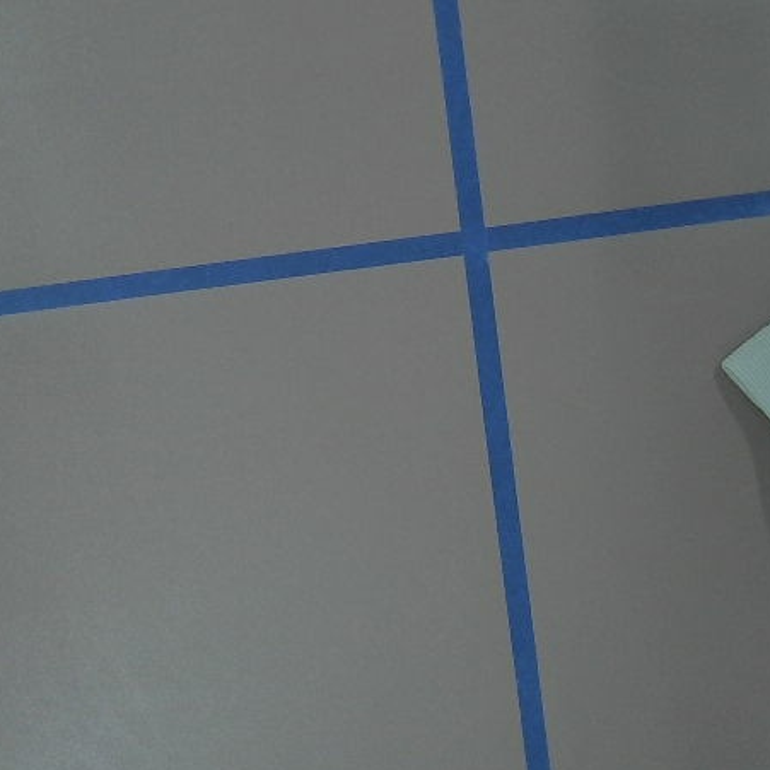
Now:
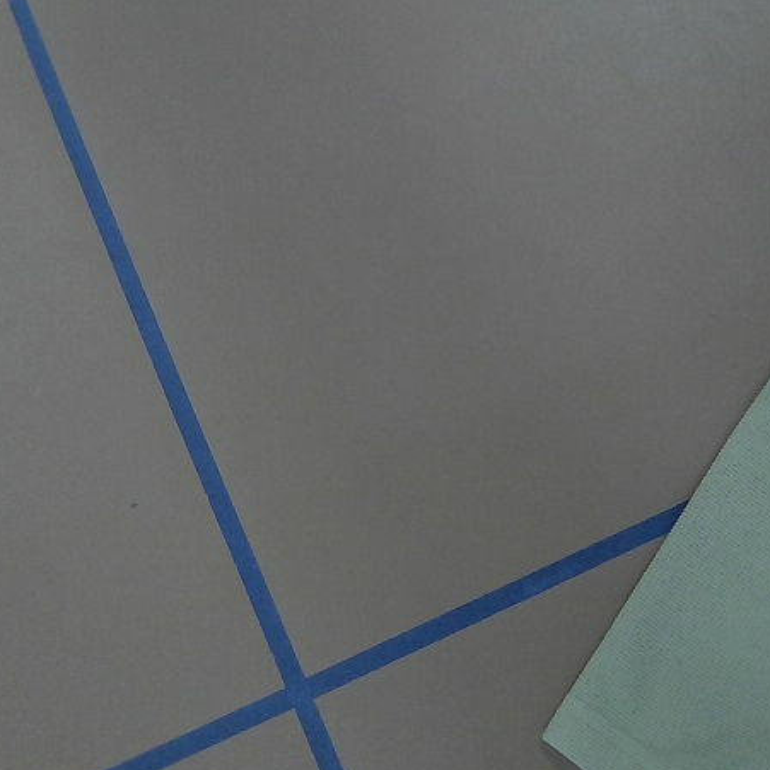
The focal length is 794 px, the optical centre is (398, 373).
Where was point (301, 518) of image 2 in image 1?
[531, 50]
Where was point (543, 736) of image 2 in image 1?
[724, 362]
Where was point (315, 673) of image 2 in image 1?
[497, 225]
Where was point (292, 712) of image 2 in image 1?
[460, 258]
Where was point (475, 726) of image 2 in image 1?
[653, 331]
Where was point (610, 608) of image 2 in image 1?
out of view
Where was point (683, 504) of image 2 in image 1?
out of view
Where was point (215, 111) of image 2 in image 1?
out of view
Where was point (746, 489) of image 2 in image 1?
out of view
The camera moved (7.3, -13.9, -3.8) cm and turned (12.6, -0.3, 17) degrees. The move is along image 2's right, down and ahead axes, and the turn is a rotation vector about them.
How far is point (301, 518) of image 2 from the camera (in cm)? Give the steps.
In image 1: (531, 50)
Lens distortion: small
Corrected for the turn = (531, 50) rotated by (-12.6, 0.3, -17) degrees = (457, 214)
Parallax in y = 214 − 518 = -304 px
Pixels from centre = 214 − 373 = -159 px
Depth = (focal length × move down − pixels from centre × move ahead) ÷ parallax = (794 × (-13.9) − (-159) × (-3.8)) ÷ (-304) = (-11036.6 − 604.2) ÷ (-304) = -11640.8 ÷ (-304) = 38.3 cm
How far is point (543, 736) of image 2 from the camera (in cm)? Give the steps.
In image 1: (724, 362)
Lens distortion: small
Corrected for the turn = (724, 362) rotated by (-12.6, 0.3, -17) degrees = (740, 439)
Parallax in y = 439 − 736 = -297 px
Pixels from centre = 439 − 373 = 66 px
Depth = (focal length × move down − pixels from centre × move ahead) ÷ parallax = (794 × (-13.9) − 66 × (-3.8)) ÷ (-297) = (-11036.6 − (-250.8)) ÷ (-297) = -10785.8 ÷ (-297) = 36.3 cm
